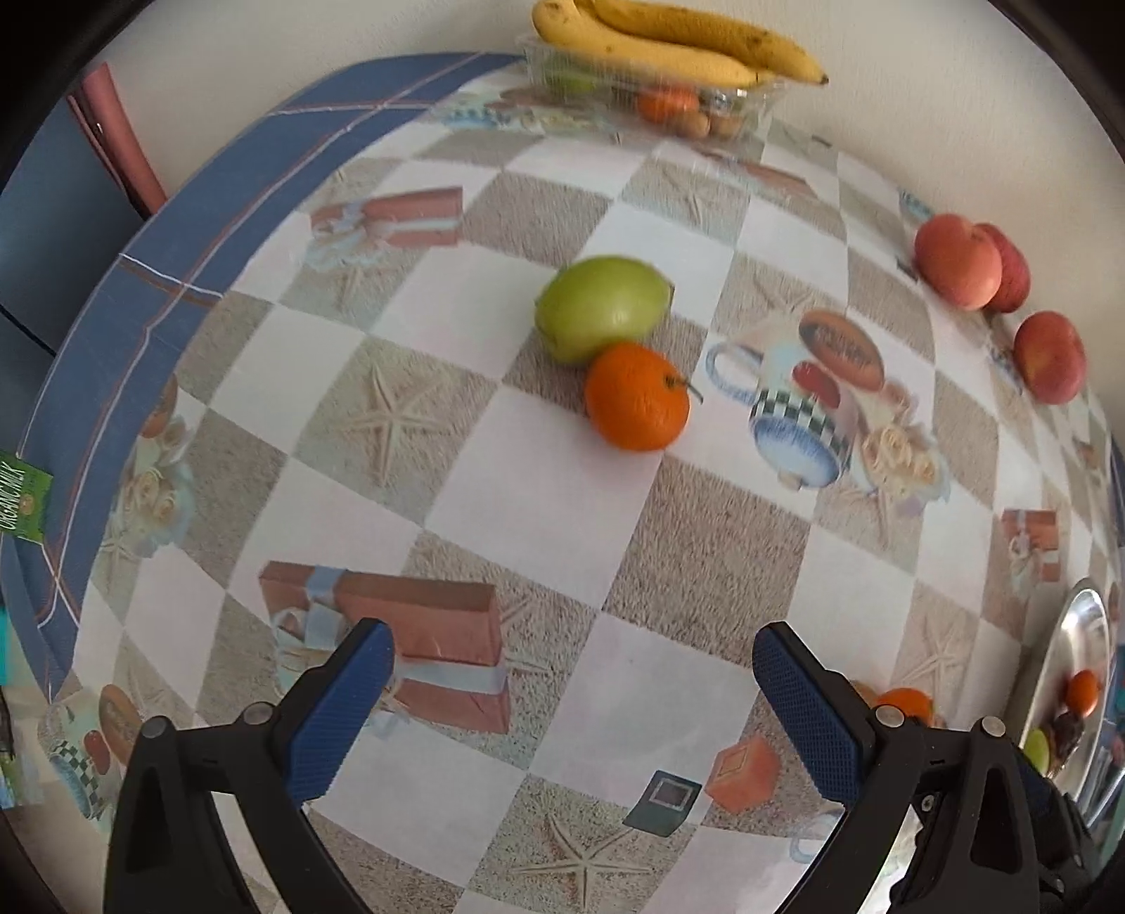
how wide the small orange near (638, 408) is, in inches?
1.3 inches wide.

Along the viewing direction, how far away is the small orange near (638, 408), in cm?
Around 12.5 centimeters.

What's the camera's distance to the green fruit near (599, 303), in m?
I'd say 0.128 meters.

